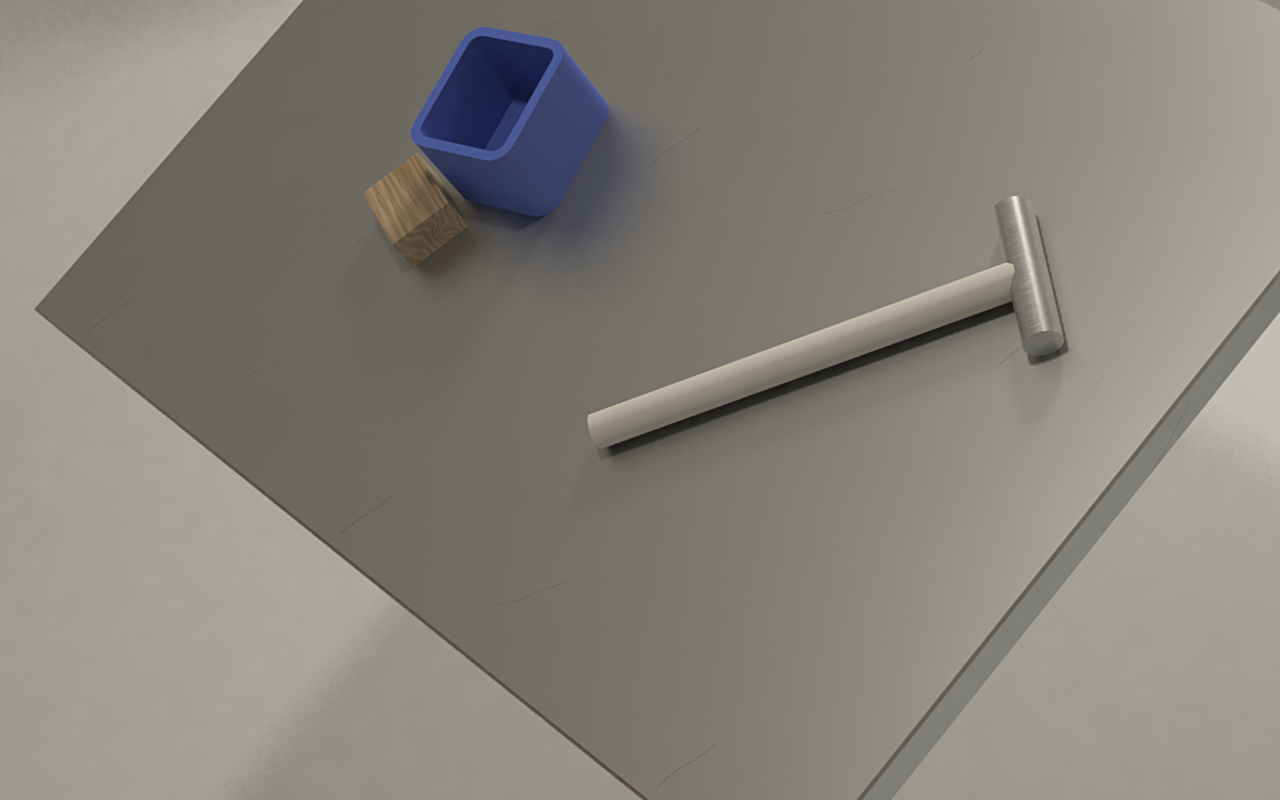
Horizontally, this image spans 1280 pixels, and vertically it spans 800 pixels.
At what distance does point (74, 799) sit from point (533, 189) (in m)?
1.28

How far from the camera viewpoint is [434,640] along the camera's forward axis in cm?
292.8

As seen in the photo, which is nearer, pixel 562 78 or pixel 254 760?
pixel 562 78

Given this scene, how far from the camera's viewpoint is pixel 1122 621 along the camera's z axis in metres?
2.58

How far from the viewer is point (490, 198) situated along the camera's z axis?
6.782ft

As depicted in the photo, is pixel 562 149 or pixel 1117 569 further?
pixel 1117 569

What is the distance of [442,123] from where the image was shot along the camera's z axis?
6.776 feet

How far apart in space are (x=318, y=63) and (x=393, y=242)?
0.25 meters

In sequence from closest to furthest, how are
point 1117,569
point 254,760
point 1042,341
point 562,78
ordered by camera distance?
point 1042,341, point 562,78, point 1117,569, point 254,760

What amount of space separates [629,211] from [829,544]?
34.1cm

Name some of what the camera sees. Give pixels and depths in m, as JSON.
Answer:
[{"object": "bin", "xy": [494, 108], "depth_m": 2.107}]

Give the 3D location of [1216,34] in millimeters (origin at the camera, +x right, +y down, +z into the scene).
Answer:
(381, -241, 1863)

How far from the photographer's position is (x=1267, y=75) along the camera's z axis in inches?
71.98

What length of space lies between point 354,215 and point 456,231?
0.338ft

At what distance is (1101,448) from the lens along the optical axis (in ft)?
5.72

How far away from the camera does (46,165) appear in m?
3.59

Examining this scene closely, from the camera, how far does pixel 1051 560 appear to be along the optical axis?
1721 mm

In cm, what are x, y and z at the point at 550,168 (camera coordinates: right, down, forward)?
(-6.5, -16.7, 203.4)
